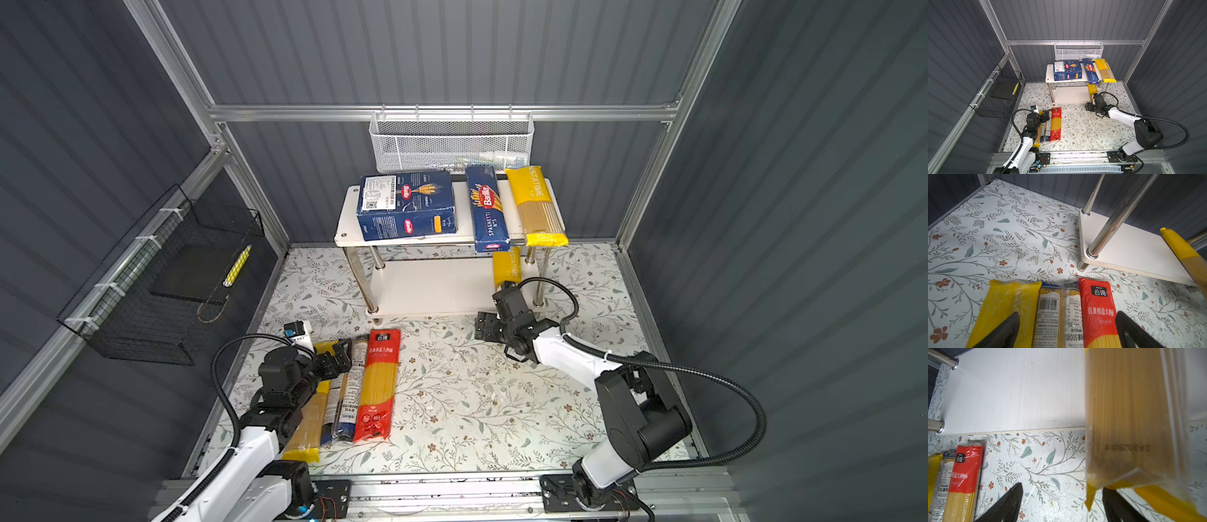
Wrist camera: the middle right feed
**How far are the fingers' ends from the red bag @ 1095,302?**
Distance is 13 centimeters.

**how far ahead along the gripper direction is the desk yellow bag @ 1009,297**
That'd be 6 centimeters.

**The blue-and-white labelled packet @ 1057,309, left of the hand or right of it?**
The answer is left.

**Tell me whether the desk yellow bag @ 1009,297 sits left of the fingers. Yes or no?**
yes

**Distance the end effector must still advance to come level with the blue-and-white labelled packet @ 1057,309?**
The blue-and-white labelled packet @ 1057,309 is 6 centimeters ahead.

